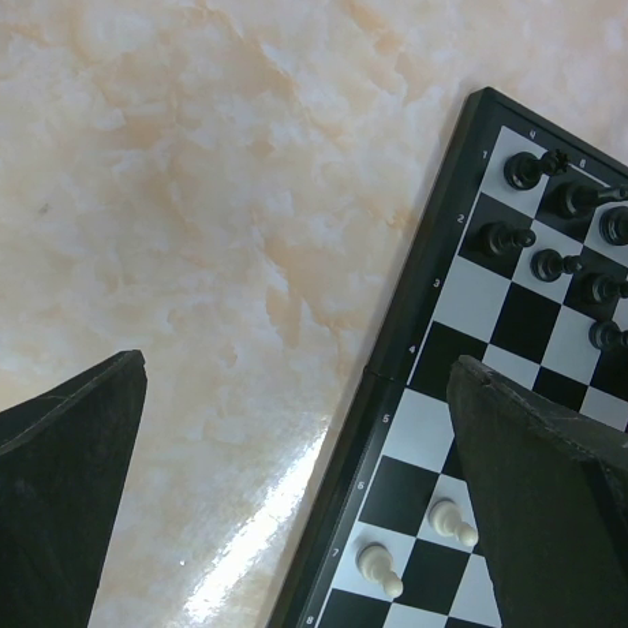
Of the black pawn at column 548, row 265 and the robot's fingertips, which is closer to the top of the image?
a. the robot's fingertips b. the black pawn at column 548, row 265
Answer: b
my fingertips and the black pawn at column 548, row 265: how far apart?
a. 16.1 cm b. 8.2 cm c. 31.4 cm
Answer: a
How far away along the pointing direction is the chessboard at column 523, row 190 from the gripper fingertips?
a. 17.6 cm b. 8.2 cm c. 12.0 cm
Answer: c
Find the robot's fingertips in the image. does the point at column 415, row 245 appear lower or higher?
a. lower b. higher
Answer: b
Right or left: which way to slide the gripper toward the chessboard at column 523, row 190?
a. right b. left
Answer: a
